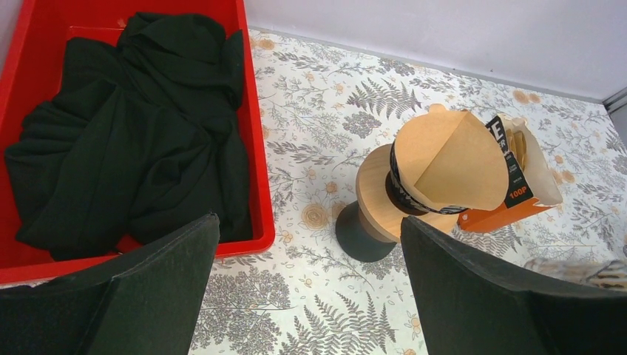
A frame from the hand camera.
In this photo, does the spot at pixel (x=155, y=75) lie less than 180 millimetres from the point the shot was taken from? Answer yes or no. no
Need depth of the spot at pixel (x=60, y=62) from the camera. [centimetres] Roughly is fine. Roughly 47 centimetres from the viewpoint.
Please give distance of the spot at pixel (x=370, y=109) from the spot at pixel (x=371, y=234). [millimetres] 284 millimetres or so.
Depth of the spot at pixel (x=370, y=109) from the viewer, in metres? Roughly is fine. 0.58 metres from the camera.
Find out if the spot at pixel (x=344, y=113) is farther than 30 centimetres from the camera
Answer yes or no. yes
